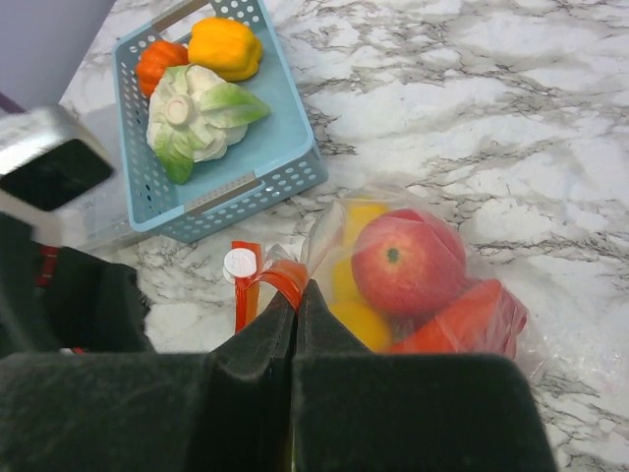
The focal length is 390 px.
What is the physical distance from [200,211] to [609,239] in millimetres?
370

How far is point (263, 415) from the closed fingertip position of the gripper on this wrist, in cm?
9.6

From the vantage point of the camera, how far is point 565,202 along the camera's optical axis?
1.133ft

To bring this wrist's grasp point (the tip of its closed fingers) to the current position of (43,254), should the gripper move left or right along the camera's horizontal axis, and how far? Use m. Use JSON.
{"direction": "left", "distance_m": 0.120}

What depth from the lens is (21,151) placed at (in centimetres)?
17.1

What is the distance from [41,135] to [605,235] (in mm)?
406

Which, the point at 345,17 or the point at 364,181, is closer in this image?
the point at 364,181

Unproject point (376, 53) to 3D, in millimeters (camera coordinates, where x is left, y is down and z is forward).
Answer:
(-73, -224, 467)

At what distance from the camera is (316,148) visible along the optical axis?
1.226 ft

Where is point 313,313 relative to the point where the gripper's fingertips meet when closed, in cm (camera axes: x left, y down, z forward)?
(-0.5, 0.1, -4.1)

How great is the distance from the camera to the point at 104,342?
20.9cm

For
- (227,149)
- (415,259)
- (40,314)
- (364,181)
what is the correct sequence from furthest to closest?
1. (227,149)
2. (364,181)
3. (415,259)
4. (40,314)

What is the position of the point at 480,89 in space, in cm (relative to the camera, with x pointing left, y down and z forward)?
(-17.4, -15.8, 40.8)

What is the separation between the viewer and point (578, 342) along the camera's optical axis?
12.16 inches

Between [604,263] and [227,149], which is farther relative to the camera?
[227,149]

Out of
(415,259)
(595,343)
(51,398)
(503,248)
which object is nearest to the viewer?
(51,398)

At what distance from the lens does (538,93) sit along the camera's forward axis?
1.268 ft

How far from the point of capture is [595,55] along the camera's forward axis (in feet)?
1.25

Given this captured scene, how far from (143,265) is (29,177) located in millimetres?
318

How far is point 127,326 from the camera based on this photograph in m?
0.21

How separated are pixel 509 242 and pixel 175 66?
16.28 inches

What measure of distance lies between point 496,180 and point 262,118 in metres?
0.28

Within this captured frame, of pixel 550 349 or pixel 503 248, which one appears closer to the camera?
pixel 550 349

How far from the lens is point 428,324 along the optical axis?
0.25 meters

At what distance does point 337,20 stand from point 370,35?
2.32 inches

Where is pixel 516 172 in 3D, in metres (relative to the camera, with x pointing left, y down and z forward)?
(-0.191, -0.063, 0.368)

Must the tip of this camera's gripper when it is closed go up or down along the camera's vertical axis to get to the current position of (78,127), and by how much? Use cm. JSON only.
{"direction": "up", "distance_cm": 7.2}
